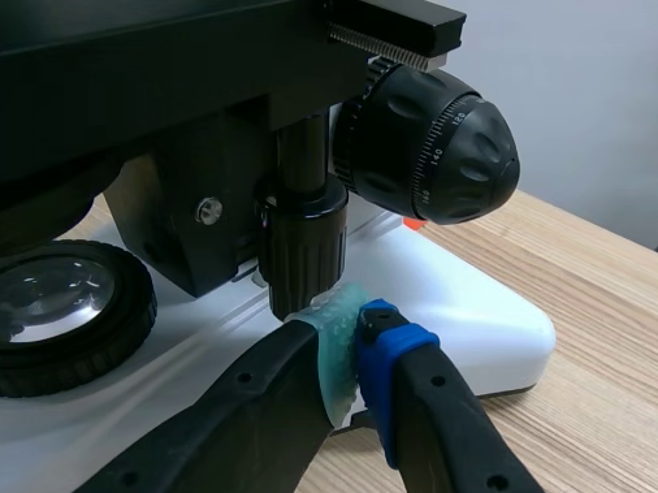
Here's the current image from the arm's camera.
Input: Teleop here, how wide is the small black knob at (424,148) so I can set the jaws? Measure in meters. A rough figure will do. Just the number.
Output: 0.06
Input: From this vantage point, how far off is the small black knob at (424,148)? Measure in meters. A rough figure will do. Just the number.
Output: 0.17
